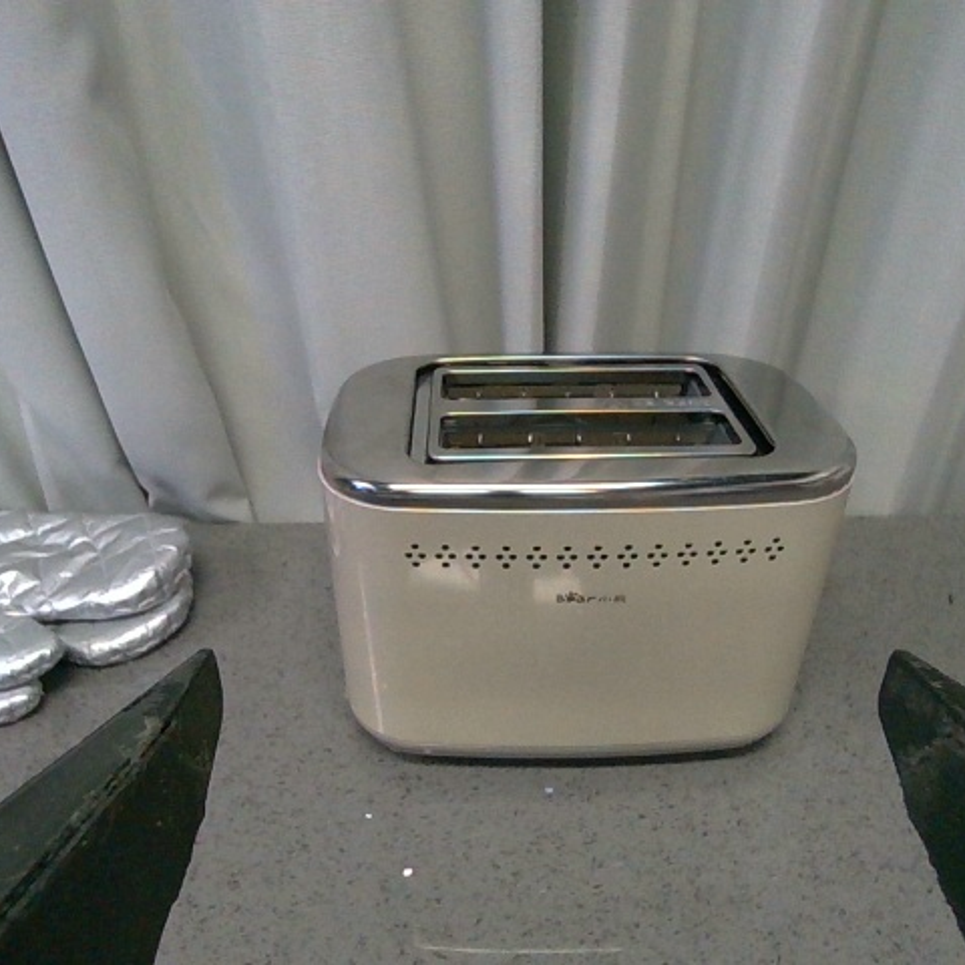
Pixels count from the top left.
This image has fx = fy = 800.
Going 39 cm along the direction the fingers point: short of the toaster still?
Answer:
no
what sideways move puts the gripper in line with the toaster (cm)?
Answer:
right by 4.0 cm
